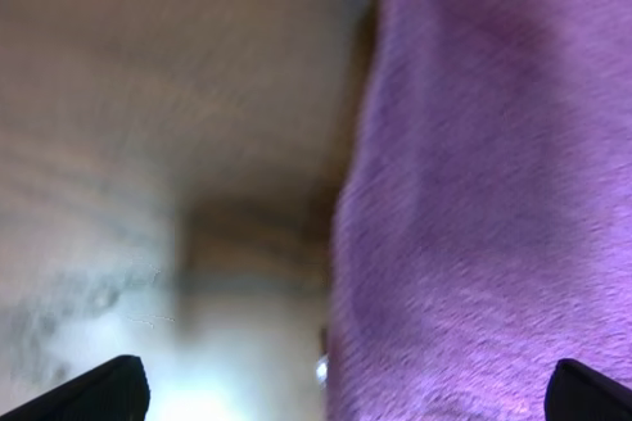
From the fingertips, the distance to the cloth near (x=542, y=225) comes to 97 millimetres.
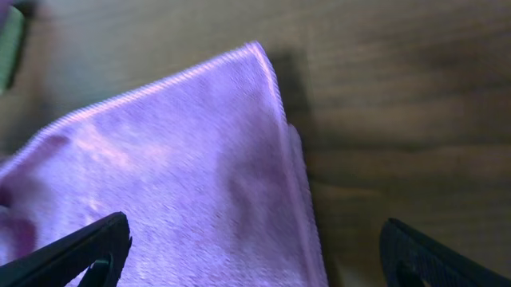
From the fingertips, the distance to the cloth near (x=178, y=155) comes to 99 millimetres.
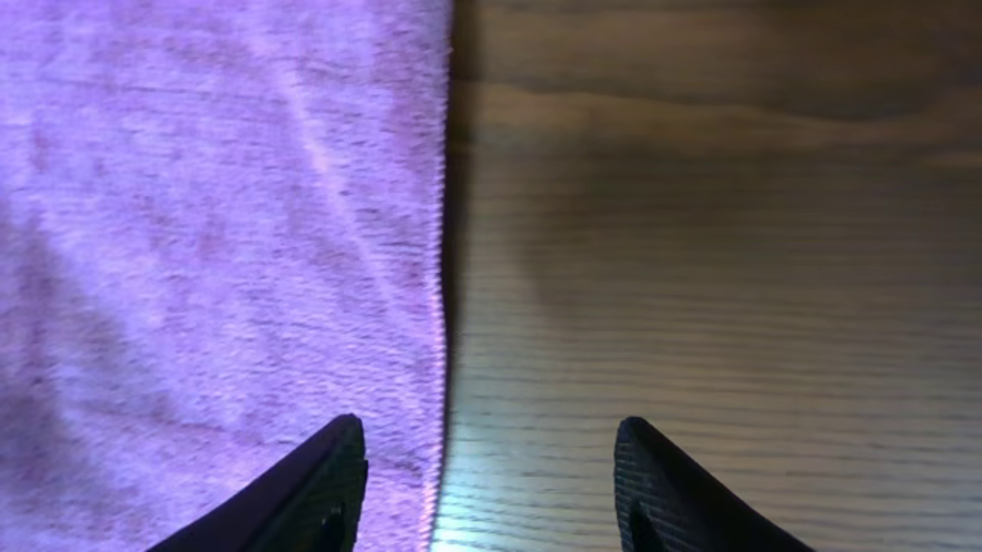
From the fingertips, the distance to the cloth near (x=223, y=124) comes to 146 millimetres.
